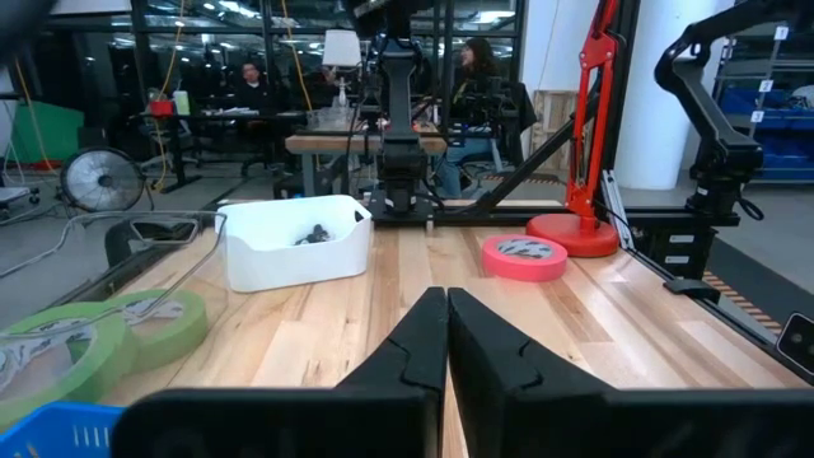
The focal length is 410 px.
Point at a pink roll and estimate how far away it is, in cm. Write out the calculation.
Pixel: (524, 258)
Endpoints: (482, 250), (565, 265)
Span in the image = √((565 - 482)² + (265 - 250)²) = 84 px
Real span ≈ 11.6 cm
Depth = focal length × real span / span in the image = 410 × 11.6 / 84 = 56.6 cm
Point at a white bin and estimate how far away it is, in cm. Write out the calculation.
Pixel: (270, 262)
Endpoints: (227, 250), (370, 231)
Span in the image = √((370 - 227)² + (250 - 231)²) = 144 px
Real span ≈ 18.0 cm
Depth = focal length × real span / span in the image = 410 × 18.0 / 144 = 51.2 cm
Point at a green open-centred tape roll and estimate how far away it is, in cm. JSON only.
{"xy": [106, 361], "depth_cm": 32.0}
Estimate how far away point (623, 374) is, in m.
0.379
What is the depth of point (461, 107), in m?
2.244
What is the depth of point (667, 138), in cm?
423.1
